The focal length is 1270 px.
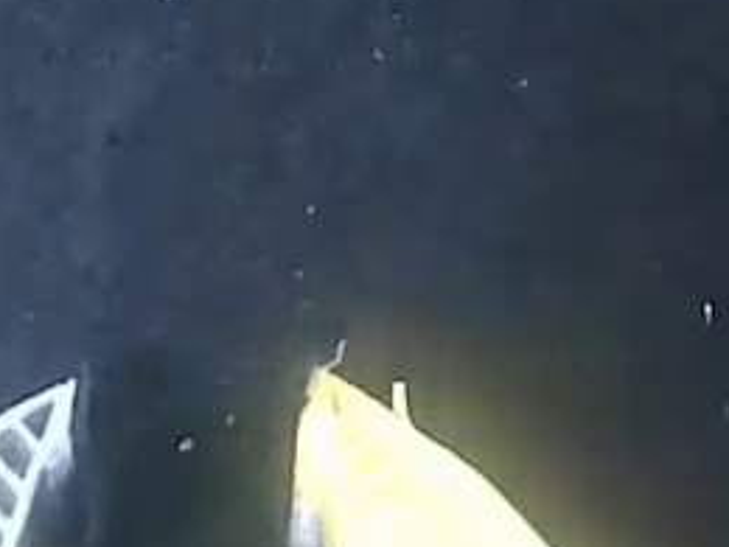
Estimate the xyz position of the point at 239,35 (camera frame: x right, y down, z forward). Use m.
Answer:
(-0.013, -0.025, 0.130)

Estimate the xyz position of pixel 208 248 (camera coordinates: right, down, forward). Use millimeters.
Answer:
(-16, -3, 127)

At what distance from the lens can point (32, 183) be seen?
12.4cm

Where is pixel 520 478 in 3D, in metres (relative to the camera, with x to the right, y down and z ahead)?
(0.016, 0.021, 0.134)

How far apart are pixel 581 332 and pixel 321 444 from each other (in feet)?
0.112

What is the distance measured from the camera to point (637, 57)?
0.138 meters

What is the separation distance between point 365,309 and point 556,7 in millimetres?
38

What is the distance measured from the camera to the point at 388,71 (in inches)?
5.20

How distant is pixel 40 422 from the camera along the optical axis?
0.115 meters

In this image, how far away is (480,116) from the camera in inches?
5.27

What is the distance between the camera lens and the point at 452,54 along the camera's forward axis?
134mm

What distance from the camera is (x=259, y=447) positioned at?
5.03 inches

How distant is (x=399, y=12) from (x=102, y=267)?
0.041m

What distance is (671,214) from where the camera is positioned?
0.453 feet

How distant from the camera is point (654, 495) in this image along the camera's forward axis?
13.6cm
